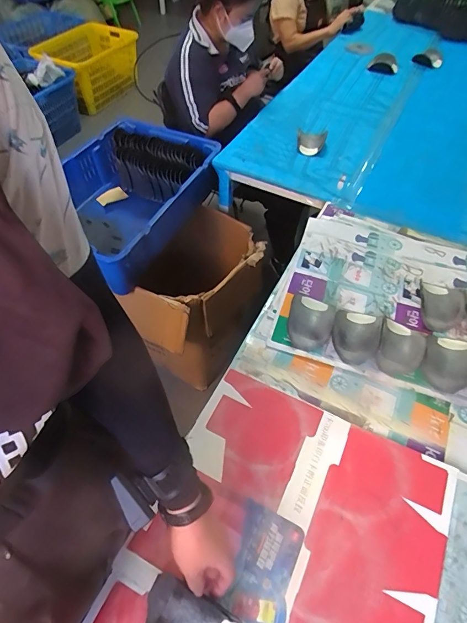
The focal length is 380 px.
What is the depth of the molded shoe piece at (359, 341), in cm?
84.5
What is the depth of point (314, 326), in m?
0.85
